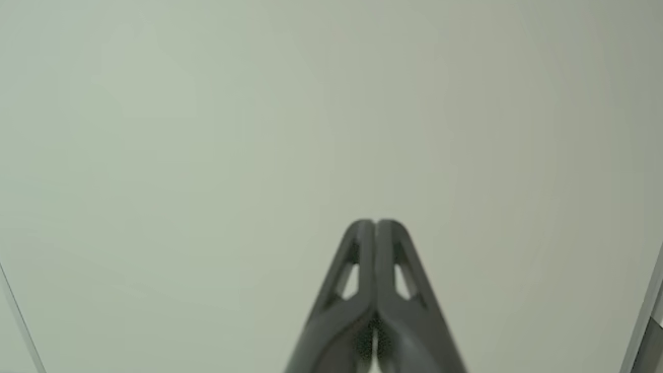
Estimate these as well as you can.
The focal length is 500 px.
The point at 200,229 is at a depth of 84.7 centimetres.
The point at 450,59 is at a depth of 67.2 centimetres.
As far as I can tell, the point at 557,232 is 76.8 centimetres from the camera.
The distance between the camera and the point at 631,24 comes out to 62.0 centimetres.
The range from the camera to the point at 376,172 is 76.1 centimetres.
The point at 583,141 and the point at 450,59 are 23.4 centimetres apart.
